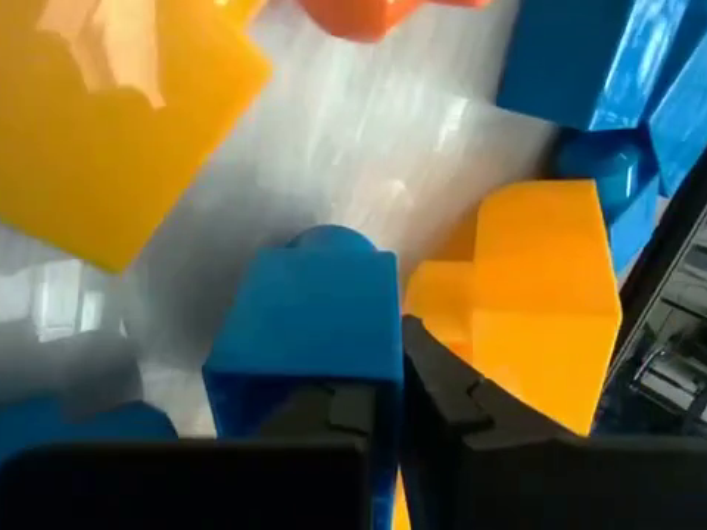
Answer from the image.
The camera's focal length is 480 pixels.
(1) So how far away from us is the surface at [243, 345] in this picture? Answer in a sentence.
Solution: Looking through the camera, the surface at [243, 345] is about 0.081 meters away.
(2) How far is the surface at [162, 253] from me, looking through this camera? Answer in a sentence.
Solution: Looking through the camera, the surface at [162, 253] is about 0.103 meters away.
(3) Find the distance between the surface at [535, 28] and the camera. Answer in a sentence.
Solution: From the lens, the surface at [535, 28] is about 0.141 meters away.
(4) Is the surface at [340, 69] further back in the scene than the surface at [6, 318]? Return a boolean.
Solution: True
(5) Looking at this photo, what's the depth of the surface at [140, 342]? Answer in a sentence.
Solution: The distance from the camera to the surface at [140, 342] is 0.110 meters.
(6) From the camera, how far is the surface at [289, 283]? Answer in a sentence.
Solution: Judging by eye, the surface at [289, 283] is 0.096 meters from the camera.
